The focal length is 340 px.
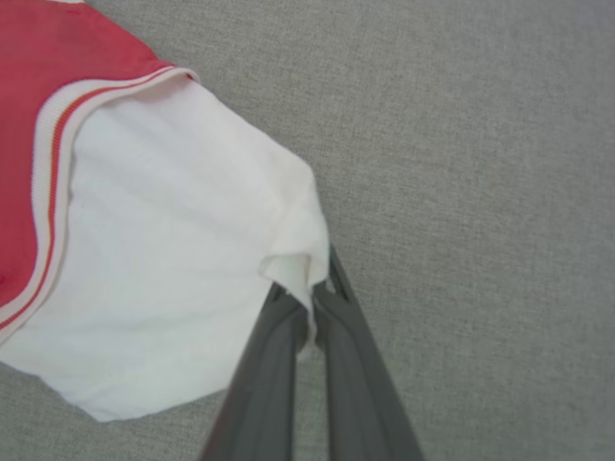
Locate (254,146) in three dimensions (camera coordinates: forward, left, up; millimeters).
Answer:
(143, 22, 36)

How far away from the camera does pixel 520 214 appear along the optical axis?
0.172 m

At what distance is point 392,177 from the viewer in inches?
6.71

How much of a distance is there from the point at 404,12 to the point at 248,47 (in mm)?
98

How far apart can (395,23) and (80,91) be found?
0.172m

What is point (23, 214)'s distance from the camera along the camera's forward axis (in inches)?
5.80

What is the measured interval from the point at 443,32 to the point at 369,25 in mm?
45

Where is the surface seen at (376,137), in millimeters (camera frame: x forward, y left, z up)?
(175, -36, 49)

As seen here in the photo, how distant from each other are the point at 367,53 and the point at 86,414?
0.225 m

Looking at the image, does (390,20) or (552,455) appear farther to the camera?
(390,20)

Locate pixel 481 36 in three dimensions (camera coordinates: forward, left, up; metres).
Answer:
(0.201, -0.106, 0.118)

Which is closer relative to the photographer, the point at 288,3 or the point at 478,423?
the point at 478,423

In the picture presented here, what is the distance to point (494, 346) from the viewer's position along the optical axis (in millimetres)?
156

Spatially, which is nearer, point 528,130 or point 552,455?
point 552,455

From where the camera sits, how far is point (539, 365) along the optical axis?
156mm

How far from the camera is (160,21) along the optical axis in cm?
18.3

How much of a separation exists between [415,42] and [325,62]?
0.057m

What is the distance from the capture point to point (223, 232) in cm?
14.1

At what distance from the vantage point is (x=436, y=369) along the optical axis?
0.499 feet

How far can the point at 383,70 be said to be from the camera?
186 millimetres

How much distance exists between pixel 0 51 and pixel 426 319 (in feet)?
0.805
